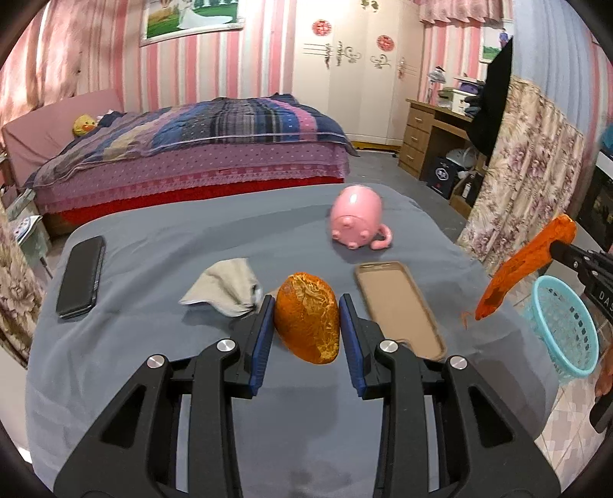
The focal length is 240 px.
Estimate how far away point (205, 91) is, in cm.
228.5
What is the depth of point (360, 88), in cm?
216.7
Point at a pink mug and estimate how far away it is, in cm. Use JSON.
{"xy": [356, 223], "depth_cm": 31.4}
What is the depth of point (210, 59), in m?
2.030
